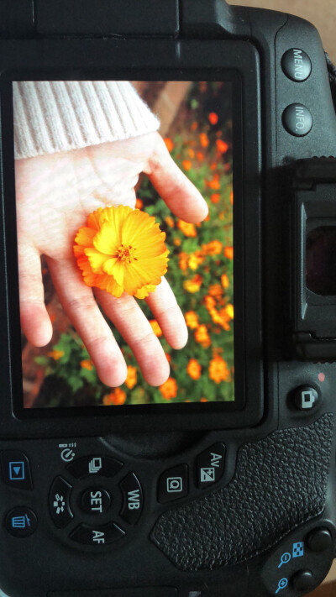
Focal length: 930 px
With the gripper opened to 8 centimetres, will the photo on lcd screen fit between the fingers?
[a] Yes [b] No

a

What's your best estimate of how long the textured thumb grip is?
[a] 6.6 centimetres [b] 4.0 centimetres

b

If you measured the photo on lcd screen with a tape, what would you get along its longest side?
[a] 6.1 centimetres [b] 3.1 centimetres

a

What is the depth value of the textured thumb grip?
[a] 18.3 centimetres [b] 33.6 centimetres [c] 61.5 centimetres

a

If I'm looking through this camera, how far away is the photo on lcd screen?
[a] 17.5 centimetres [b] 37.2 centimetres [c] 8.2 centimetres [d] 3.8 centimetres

a

